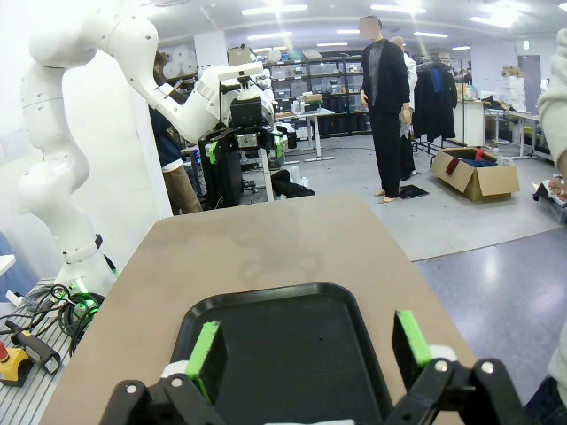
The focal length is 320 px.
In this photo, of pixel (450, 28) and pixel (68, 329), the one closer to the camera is pixel (68, 329).
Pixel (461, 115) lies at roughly 4.69 m from the camera.
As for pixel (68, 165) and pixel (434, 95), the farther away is pixel (434, 95).
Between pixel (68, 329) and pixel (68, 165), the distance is 0.39 m.
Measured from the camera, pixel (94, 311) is 0.67 m away.
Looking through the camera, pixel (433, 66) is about 3.72 m away.
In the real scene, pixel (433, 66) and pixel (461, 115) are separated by 1.42 m, point to point.
